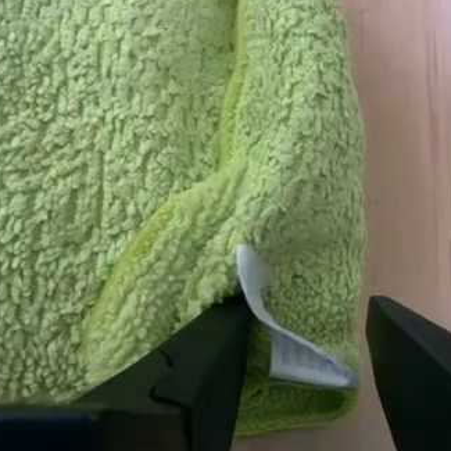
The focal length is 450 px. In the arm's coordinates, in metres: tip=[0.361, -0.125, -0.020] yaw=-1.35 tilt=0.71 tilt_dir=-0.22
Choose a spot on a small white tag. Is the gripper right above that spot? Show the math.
Small white tag: pixel (276, 326)
Where the gripper would land: (314, 318)
Offset right in the image: about -0.013 m
Offset up in the image: about -0.002 m
Image right, in the arm's axes = (cos(yaw), sin(yaw)) = (cos(-1.35), sin(-1.35)) = (0.219, -0.976)
Image up, in the arm's axes = (-sin(yaw), cos(yaw)) = (0.976, 0.219)
Move = offset right * image right + offset up * image up = -0.013 * (0.219, -0.976) + (-0.002) * (0.976, 0.219) = (-0.005, 0.012) m
Target = tip + move = (0.361, -0.125) + (-0.005, 0.012) = (0.356, -0.113) m
Length of the move = sqrt((-0.005)^2 + 0.012^2) = 0.013 m
Lined up (within 0.02 m)? 0.013 < 0.02, so yes
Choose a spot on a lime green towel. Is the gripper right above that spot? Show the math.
Lime green towel: pixel (35, 182)
Where the gripper would land: (314, 318)
Offset right in the image: about -0.066 m
Offset up in the image: about 0.029 m
Image right, in the arm's axes = (cos(yaw), sin(yaw)) = (cos(-1.35), sin(-1.35)) = (0.219, -0.976)
Image up, in the arm's axes = (-sin(yaw), cos(yaw)) = (0.976, 0.219)
Move = offset right * image right + offset up * image up = -0.066 * (0.219, -0.976) + 0.029 * (0.976, 0.219) = (0.014, 0.071) m
Target = tip + move = (0.361, -0.125) + (0.014, 0.071) = (0.375, -0.054) m
Length of the move = sqrt(0.014^2 + 0.071^2) = 0.072 m
Lined up (within 0.02 m)? 0.072 >= 0.02, so no
